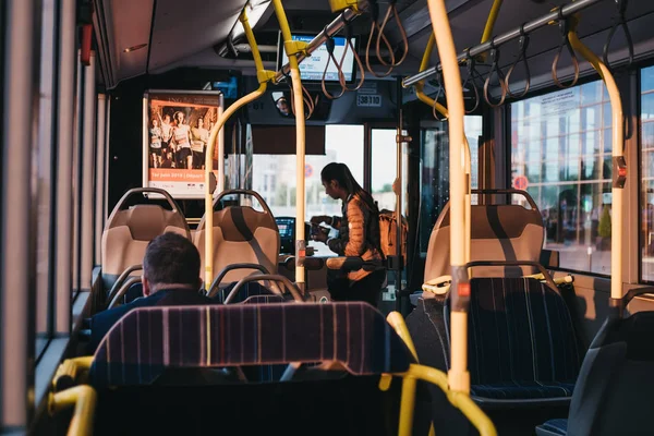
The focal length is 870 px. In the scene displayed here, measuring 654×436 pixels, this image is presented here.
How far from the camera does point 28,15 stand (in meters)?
2.03

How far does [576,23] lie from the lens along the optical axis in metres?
3.70

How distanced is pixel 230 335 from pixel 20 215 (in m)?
0.61

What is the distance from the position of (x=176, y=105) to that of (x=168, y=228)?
8.12 feet

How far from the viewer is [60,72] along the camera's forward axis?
3898 millimetres

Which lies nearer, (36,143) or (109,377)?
(109,377)

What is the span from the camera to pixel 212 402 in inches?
72.3

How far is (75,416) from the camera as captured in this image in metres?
1.66

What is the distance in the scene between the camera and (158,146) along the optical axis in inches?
317

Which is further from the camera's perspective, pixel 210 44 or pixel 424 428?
pixel 210 44

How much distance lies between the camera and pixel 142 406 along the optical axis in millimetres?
1816

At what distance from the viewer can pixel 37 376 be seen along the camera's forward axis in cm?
243

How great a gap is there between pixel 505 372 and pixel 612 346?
1.88 m

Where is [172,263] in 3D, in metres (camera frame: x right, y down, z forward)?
(-0.51, 0.15, 2.89)

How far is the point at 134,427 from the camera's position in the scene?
5.97 feet

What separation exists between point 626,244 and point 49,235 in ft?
11.4

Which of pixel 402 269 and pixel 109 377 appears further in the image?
pixel 402 269

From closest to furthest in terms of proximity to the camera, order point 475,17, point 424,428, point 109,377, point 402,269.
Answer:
1. point 109,377
2. point 424,428
3. point 475,17
4. point 402,269

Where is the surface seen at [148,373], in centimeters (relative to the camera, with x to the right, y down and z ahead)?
(-36, 32, 177)

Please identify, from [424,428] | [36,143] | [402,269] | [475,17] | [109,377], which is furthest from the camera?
[402,269]

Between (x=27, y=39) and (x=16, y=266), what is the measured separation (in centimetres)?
53

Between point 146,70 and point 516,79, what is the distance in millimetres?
3247

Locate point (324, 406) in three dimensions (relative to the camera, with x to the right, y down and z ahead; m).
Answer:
(-0.01, 0.42, 1.92)
